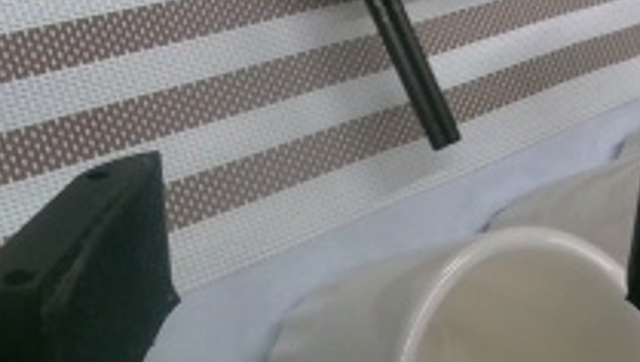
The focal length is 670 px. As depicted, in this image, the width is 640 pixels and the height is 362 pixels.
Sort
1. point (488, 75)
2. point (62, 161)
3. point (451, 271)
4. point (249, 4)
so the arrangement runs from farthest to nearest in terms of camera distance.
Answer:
1. point (488, 75)
2. point (249, 4)
3. point (62, 161)
4. point (451, 271)

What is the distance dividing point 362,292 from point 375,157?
2.54 inches

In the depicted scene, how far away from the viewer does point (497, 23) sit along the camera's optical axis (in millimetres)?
217

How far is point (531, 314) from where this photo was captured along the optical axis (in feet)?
0.473

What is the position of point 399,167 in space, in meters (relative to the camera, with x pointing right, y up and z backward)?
(0.023, 0.004, -0.191)

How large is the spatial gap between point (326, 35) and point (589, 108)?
3.94 inches

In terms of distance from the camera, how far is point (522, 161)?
0.687 ft

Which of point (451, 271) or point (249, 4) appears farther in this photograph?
point (249, 4)

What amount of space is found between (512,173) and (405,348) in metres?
0.117

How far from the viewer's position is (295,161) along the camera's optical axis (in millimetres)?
178

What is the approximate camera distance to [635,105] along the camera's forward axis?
0.236 m

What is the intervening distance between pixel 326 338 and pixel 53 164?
0.245 feet

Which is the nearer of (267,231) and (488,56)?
(267,231)

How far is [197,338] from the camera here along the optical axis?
0.521 ft

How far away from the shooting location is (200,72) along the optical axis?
0.172 metres

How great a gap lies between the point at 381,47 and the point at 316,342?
0.097 m

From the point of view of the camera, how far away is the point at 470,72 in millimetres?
208

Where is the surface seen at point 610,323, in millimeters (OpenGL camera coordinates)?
(57, -28, -129)

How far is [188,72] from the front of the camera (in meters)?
0.171

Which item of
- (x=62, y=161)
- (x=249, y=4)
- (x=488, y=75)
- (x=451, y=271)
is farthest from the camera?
(x=488, y=75)

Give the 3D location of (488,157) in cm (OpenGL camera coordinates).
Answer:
(5.2, 0.7, -20.4)

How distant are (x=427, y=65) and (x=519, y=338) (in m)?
0.071

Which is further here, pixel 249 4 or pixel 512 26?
pixel 512 26
